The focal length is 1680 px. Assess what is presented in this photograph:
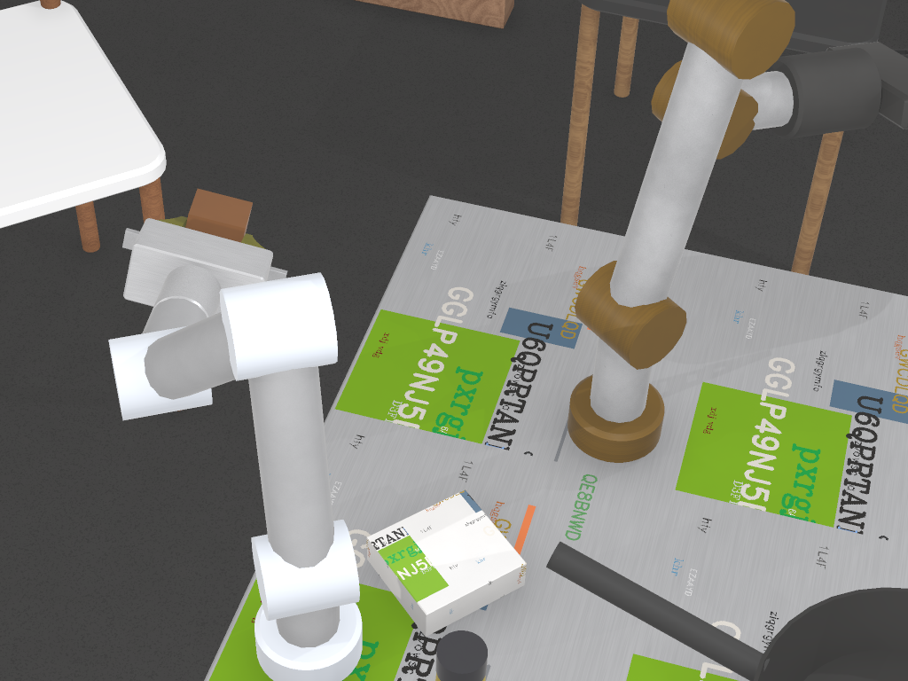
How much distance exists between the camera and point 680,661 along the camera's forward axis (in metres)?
1.25

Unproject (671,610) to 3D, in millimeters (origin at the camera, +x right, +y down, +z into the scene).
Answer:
(157, 195, 1216)

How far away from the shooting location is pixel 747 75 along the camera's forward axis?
115.8 cm

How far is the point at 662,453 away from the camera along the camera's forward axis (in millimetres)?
1398

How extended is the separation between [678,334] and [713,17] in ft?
0.92

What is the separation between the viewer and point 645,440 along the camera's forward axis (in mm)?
1374

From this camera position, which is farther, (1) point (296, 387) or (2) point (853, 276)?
(2) point (853, 276)

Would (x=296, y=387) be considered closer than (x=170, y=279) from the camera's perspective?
Yes

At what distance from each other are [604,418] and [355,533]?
0.22m

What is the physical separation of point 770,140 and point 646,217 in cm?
175.8

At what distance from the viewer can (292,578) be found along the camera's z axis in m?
1.15

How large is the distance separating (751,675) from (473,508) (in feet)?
0.82

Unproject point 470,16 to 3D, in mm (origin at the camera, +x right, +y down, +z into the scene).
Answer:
(31, -605, 3141)

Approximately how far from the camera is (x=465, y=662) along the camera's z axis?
3.198 ft

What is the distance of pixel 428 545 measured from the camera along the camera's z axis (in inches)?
50.66

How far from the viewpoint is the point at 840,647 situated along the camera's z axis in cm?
125.5

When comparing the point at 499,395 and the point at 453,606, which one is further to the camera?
the point at 499,395
